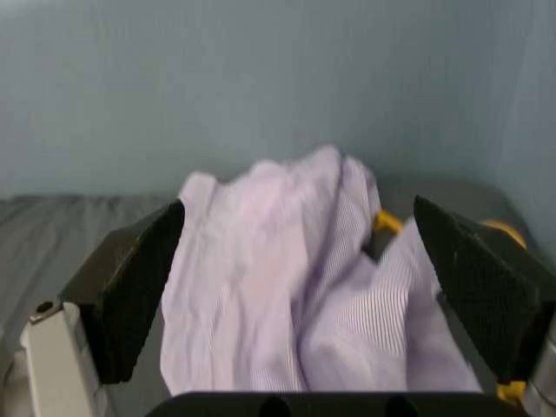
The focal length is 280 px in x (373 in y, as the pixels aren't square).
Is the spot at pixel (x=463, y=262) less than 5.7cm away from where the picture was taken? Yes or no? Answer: no
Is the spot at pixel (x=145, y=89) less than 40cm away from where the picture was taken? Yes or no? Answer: no
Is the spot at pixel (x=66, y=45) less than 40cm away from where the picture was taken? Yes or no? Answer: no
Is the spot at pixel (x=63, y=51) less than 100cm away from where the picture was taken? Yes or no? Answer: yes
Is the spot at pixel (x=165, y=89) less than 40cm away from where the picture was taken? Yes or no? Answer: no
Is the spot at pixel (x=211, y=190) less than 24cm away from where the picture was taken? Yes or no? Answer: no
